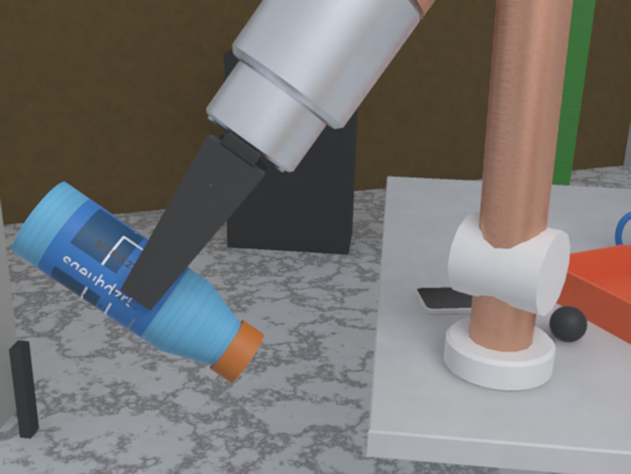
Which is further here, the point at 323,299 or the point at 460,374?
the point at 323,299

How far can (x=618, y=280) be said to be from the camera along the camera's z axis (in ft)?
3.493

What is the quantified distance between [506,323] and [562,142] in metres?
1.721

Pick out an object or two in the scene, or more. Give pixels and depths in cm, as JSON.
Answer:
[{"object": "ball", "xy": [568, 324], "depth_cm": 86.6}]

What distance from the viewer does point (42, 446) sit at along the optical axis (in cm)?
207.0

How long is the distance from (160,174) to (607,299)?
3365 mm

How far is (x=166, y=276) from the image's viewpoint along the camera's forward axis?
1.151 feet

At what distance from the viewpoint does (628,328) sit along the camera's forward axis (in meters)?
0.887

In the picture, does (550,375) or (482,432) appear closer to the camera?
(482,432)

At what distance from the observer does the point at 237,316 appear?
9.423 ft

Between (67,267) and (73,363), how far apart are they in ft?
7.501

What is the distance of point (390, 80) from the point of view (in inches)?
172.86

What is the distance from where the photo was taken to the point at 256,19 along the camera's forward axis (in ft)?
1.147

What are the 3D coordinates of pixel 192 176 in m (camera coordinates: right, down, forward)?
(-0.055, -0.027, 0.333)

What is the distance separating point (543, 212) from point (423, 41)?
3.838 meters

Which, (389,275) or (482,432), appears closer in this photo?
(482,432)

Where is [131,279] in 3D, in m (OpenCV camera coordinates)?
(-0.086, 0.020, 0.353)

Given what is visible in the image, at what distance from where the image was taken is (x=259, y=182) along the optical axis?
344.5 cm
